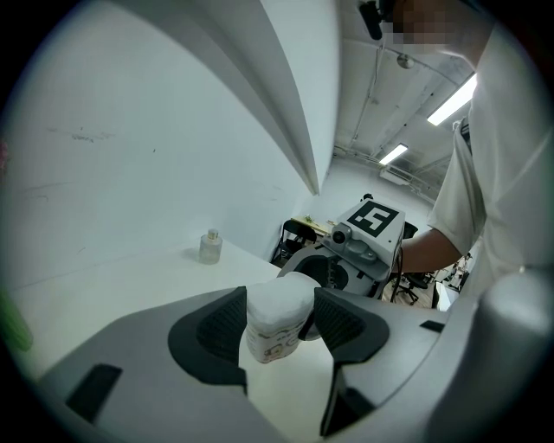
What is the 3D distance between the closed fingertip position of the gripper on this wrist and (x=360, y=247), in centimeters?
10.4

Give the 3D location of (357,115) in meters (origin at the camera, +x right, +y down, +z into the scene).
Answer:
(1.564, -2.139, 1.943)

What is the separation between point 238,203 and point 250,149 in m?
0.27

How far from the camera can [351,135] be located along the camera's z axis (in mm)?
2656

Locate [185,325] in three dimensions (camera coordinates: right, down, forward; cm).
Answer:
(-4.2, 4.7, 4.2)

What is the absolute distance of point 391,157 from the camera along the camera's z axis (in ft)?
7.52

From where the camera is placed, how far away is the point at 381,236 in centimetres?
12.8

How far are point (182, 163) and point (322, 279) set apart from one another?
1.473 ft

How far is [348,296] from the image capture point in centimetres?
7.2

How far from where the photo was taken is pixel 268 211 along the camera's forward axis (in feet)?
3.51

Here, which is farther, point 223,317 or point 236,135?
point 236,135

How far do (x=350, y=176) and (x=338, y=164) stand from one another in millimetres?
526

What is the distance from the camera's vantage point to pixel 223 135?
1.314ft

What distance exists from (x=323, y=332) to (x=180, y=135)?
476 millimetres

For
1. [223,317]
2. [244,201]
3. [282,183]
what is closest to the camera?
[223,317]

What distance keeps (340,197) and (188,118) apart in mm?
4380

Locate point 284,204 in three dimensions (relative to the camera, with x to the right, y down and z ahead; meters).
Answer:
(0.055, -0.196, 1.411)

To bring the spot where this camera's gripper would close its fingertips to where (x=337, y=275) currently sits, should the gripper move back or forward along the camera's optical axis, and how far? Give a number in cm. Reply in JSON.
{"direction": "forward", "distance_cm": 5.4}

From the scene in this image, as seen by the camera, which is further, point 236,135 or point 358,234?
point 236,135

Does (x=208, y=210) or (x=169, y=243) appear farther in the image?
(x=208, y=210)

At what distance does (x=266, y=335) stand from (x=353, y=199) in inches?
180.07

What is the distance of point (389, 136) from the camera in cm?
216.5

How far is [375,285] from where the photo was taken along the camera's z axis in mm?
125

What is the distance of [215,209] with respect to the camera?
509mm

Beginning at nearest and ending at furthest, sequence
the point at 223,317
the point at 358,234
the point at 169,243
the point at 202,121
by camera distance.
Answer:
the point at 223,317, the point at 358,234, the point at 202,121, the point at 169,243

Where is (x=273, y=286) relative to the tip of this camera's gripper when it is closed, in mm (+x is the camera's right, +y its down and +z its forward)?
(-13, 4, 0)

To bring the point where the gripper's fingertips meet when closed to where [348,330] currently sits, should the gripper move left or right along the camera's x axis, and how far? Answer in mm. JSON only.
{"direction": "right", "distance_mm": 29}
